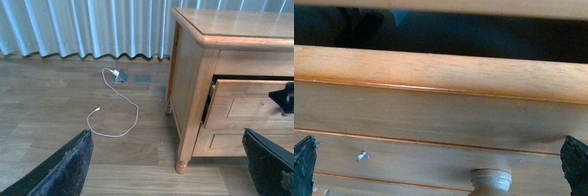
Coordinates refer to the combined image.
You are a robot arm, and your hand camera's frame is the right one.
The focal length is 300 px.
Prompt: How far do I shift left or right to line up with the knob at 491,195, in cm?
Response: right 2.4 centimeters

